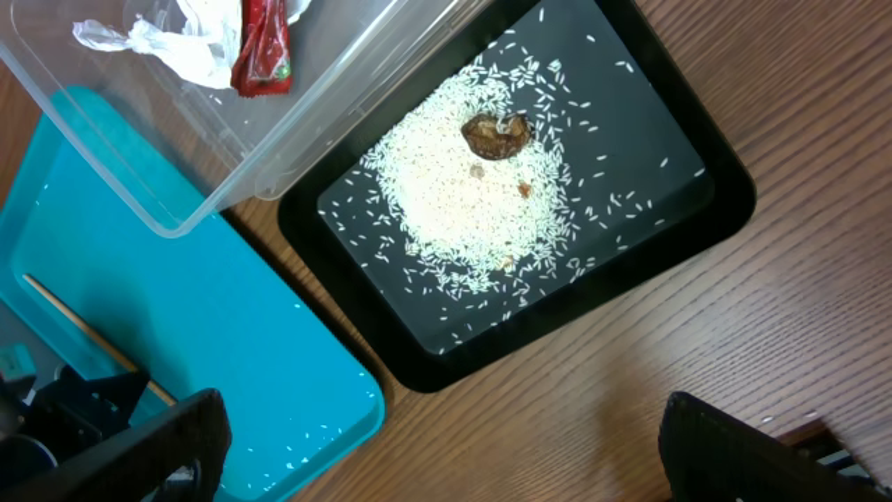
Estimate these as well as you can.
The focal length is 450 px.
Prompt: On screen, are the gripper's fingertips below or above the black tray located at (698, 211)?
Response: below

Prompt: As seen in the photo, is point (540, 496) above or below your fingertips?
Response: below

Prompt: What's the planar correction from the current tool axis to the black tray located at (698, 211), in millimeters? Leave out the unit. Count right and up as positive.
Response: [164, -27]

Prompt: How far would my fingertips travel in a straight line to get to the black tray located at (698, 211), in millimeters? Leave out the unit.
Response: 262

